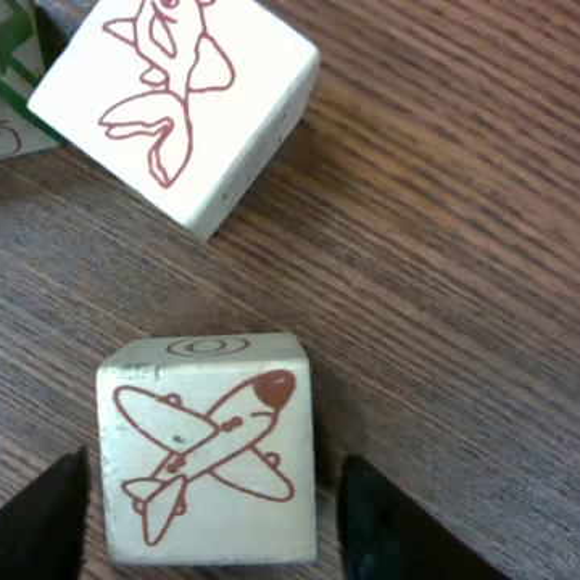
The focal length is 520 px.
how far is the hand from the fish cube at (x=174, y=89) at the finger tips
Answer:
approx 66 mm
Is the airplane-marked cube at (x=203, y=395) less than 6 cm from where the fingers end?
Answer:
yes
